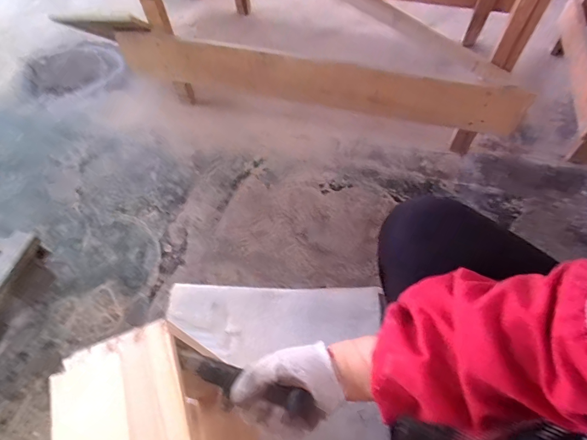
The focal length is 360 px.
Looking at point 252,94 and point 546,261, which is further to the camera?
point 252,94

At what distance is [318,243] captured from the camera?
2.992 feet

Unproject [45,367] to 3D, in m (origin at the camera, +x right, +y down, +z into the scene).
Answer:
(-0.539, 0.320, 0.776)

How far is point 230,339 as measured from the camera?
0.774m

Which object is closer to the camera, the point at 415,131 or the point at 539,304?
the point at 539,304

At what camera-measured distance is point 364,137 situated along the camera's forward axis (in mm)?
1064

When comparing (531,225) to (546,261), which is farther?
(531,225)

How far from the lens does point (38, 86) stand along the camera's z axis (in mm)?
1218

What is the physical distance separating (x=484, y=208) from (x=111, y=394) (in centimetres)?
92.8

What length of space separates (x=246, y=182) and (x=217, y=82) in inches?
12.24

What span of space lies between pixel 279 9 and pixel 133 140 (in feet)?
2.450

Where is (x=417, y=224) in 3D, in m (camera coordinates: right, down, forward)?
(0.160, 0.005, 0.462)

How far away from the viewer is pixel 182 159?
105.0 centimetres

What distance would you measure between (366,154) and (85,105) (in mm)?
921

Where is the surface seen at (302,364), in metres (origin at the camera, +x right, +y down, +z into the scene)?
(0.009, 0.148, 0.367)

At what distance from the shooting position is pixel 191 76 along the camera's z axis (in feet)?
3.428

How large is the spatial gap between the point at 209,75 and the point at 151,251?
1.713 ft

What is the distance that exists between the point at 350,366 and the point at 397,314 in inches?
2.89

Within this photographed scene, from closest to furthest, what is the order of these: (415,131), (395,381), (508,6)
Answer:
1. (395,381)
2. (415,131)
3. (508,6)

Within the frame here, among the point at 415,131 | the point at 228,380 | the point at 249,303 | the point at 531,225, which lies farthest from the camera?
the point at 415,131

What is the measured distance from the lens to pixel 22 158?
3.520 ft

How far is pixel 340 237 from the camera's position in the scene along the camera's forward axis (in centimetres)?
92.1

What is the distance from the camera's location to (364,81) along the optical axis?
2.998 ft
